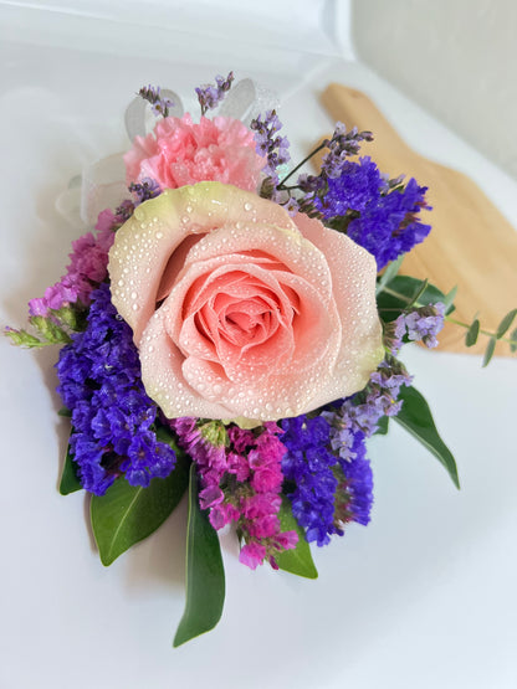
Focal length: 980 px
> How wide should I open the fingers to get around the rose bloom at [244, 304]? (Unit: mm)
It's about 72mm across.
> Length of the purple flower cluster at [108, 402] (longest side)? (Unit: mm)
It comes to about 51mm.
